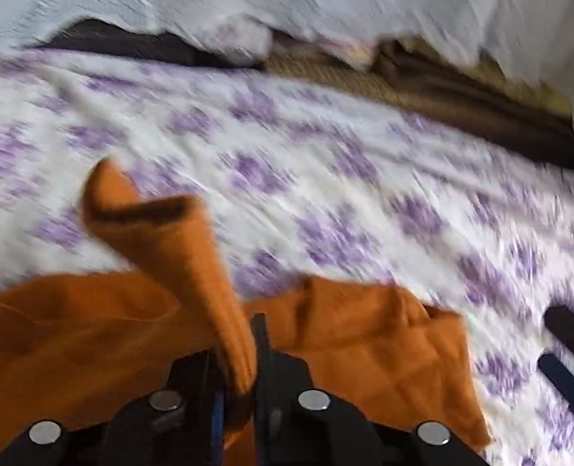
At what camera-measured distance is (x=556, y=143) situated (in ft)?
2.006

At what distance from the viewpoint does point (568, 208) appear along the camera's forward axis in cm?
40.0

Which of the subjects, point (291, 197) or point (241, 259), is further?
point (291, 197)

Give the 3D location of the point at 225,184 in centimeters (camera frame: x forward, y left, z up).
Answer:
(32.5, 5.3, 4.2)

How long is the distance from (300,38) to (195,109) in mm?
217

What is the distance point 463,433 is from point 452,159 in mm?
280

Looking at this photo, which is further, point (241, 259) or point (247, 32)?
point (247, 32)

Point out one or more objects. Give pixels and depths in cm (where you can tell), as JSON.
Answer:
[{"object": "sleeve", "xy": [179, 247]}, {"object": "orange cardigan", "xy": [94, 352]}, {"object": "bed", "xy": [398, 209], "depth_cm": 34.5}]

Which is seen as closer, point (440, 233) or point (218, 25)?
point (440, 233)

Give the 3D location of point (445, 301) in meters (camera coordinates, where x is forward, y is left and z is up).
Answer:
(0.324, -0.144, -0.061)

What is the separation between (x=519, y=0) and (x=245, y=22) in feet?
1.337

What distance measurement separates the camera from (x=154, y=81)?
354mm

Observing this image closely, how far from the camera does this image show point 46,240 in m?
0.252

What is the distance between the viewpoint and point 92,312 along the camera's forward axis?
21.9cm

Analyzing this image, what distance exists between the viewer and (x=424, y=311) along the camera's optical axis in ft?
0.940

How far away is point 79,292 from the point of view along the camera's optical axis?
0.224m

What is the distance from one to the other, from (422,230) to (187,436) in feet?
1.025

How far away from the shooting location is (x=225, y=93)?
360 mm
